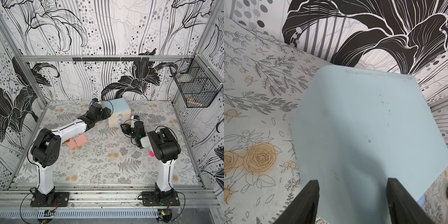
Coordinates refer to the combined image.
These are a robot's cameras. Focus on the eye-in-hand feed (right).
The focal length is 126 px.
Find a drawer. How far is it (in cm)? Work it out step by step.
Position in the image: (359, 120)
Edges: (328, 65), (385, 190)
Apparent size = √((385 − 328)² + (190 − 65)²) = 137 px
Actual size ≈ 10.6 cm
Depth = focal length × actual size ÷ apparent size = 126 × 10.6 ÷ 137 = 9.7 cm
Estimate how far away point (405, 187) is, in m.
0.106
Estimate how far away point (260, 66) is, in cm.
23.9
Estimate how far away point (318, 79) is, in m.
0.115
